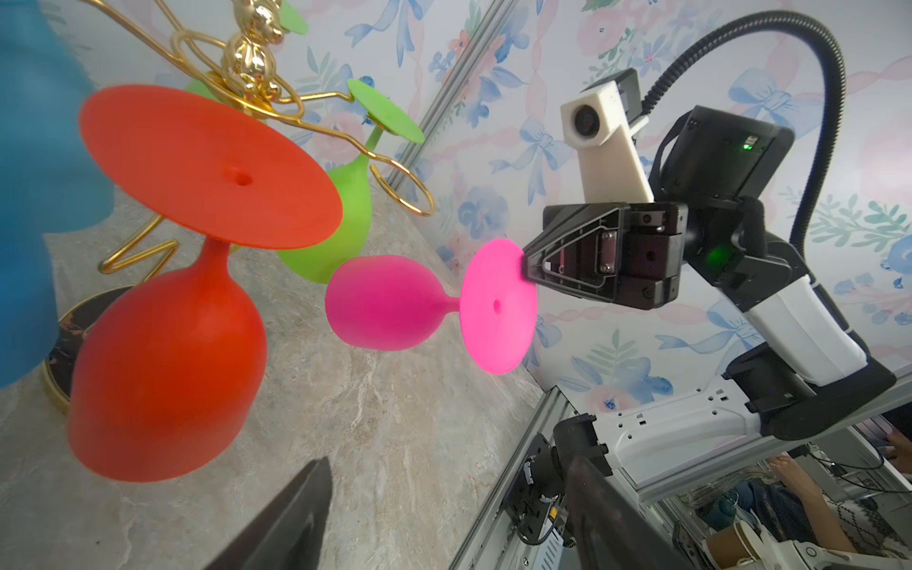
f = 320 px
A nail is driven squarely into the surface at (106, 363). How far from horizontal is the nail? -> 19°
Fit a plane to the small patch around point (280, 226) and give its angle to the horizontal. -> 4°
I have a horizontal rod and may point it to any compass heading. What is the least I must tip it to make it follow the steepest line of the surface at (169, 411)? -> 78°
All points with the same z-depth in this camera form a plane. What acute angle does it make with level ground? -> 63°
